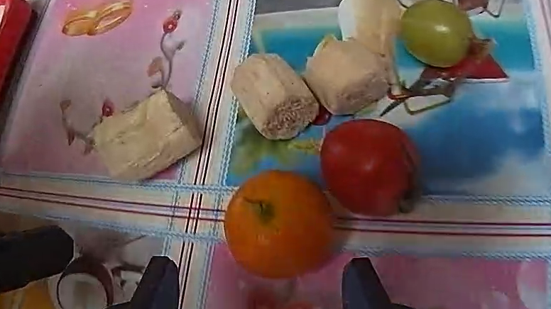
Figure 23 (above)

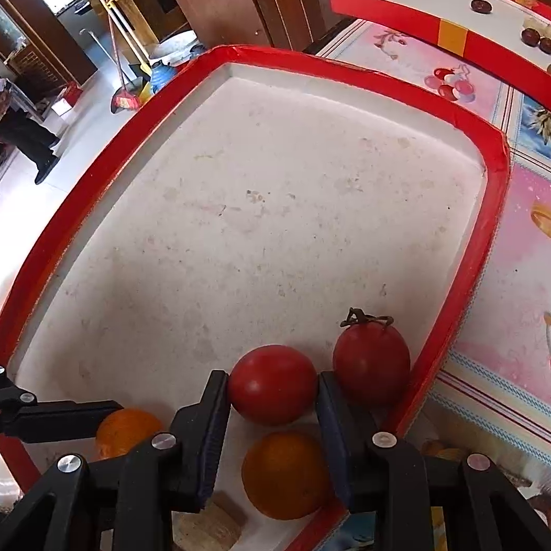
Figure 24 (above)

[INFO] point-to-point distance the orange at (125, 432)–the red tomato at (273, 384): 2.6 in
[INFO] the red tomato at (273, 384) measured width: 1.2 in
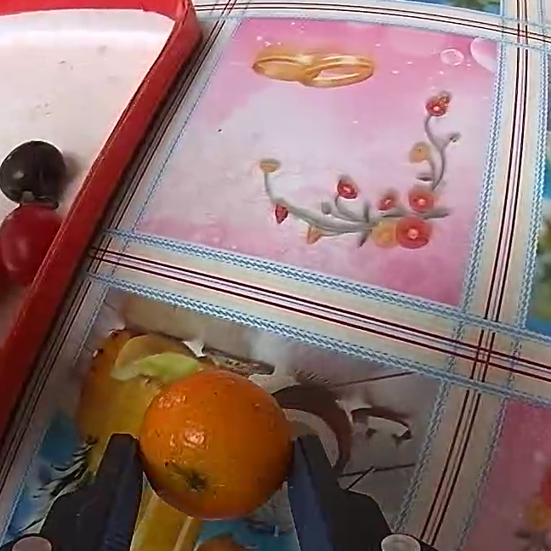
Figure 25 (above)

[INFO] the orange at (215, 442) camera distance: 4.2 in
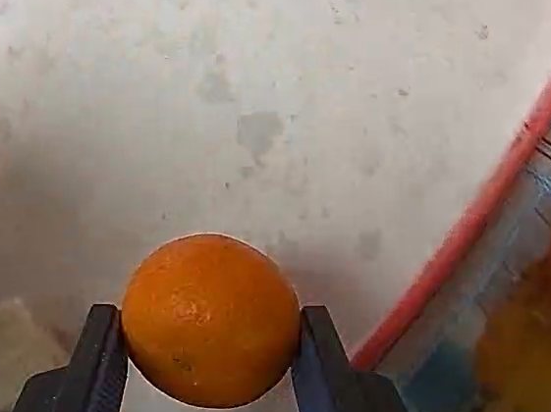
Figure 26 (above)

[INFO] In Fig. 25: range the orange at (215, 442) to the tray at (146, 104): 5.8 in
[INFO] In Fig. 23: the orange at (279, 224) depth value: 5.0 in
